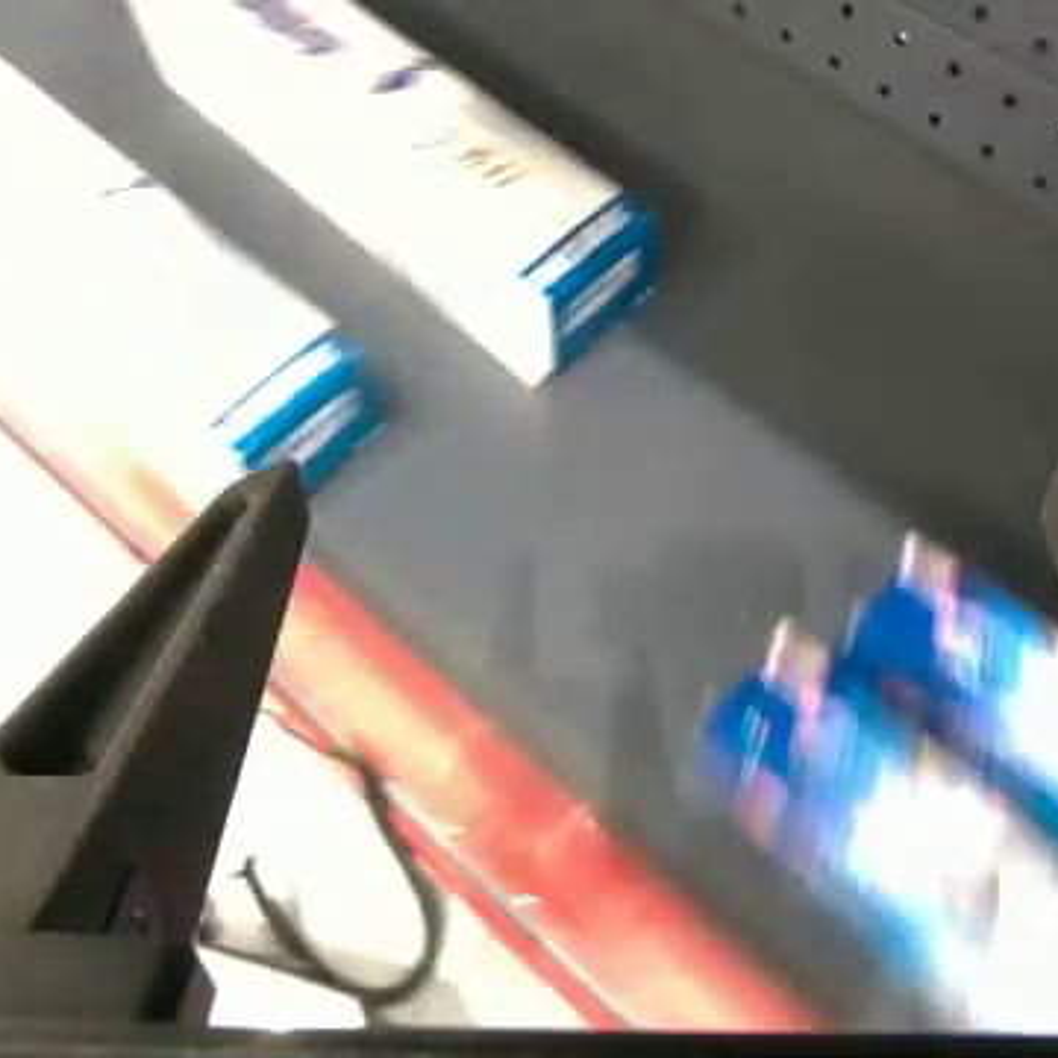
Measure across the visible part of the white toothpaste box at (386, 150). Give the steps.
Real span ~ 7.4 cm
Opposite edges: (329, 220), (454, 71)
Apparent span = sqrt((454 - 329)**2 + (220 - 71)**2) = 194 px
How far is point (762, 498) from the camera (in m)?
0.331
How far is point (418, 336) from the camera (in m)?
0.355
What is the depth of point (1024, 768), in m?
0.253
